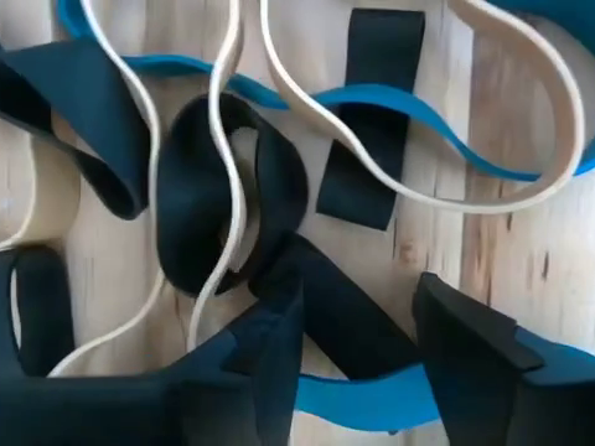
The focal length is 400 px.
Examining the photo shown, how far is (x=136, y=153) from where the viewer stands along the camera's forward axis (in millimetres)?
105

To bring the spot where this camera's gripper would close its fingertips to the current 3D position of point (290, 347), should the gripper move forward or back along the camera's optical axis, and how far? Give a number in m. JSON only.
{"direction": "back", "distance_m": 0.027}

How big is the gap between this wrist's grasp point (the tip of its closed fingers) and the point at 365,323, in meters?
0.009

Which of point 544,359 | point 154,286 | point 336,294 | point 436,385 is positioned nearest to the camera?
point 544,359

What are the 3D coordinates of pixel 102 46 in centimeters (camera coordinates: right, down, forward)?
(-4.6, -4.2, 9.9)

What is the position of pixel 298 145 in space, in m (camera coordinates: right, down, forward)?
(0.000, -0.022, 0.115)

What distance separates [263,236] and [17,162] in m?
0.094

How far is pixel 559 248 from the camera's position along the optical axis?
0.099 metres

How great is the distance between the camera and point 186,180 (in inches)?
3.98

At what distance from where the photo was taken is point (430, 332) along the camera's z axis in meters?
0.089

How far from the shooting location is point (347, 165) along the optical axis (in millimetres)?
99

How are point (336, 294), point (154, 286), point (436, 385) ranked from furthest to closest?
point (154, 286) > point (336, 294) > point (436, 385)

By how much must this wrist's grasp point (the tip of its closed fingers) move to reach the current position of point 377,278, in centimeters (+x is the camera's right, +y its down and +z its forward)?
(0.4, -0.3, 0.3)

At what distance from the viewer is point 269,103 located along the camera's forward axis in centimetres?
11.5

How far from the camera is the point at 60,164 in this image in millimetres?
130

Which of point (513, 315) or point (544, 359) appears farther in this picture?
point (513, 315)

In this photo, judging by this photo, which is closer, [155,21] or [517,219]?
[517,219]

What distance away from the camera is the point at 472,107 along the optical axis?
10.3 cm

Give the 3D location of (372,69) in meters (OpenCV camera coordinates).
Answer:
(0.020, -0.040, 0.105)

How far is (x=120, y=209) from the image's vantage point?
0.111m

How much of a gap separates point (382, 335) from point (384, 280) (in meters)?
0.015

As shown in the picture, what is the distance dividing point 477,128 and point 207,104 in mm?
70

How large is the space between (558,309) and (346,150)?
0.069m

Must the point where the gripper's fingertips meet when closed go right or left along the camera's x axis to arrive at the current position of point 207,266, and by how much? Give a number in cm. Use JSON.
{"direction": "left", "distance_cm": 4.2}

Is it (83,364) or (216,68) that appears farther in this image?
(83,364)

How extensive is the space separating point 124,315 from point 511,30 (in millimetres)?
130

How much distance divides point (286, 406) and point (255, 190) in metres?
0.056
